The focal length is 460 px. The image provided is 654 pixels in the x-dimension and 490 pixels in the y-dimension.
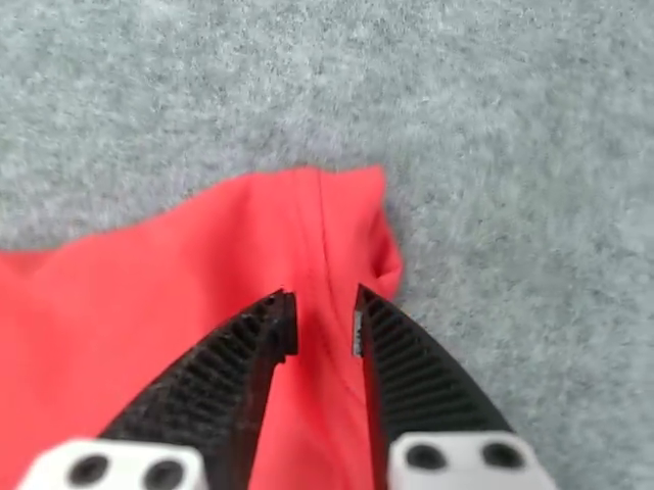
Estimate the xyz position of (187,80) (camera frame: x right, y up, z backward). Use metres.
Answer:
(-0.050, 0.060, -0.173)

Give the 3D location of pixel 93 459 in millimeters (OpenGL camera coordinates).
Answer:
(-36, -35, -74)

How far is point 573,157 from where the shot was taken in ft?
0.578

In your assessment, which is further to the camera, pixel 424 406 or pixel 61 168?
pixel 61 168

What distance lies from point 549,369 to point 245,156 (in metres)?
0.137

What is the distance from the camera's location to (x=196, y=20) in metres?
0.175

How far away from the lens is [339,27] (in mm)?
176

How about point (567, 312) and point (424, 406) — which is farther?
point (567, 312)

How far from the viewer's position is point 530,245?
174 millimetres

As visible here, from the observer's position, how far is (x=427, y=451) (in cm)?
7.8

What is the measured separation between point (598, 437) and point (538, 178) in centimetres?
9.9

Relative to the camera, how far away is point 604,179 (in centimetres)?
17.6

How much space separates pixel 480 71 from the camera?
0.578 feet

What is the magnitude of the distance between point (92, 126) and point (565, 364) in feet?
0.643

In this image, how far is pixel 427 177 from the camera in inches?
6.85

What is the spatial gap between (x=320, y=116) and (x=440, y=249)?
67 mm

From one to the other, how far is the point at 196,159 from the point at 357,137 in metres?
0.061

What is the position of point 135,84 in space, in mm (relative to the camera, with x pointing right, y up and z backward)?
(-69, 58, -173)

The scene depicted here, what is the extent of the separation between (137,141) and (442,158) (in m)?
0.114

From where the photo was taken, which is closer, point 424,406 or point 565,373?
point 424,406

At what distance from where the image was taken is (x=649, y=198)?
17.7 cm
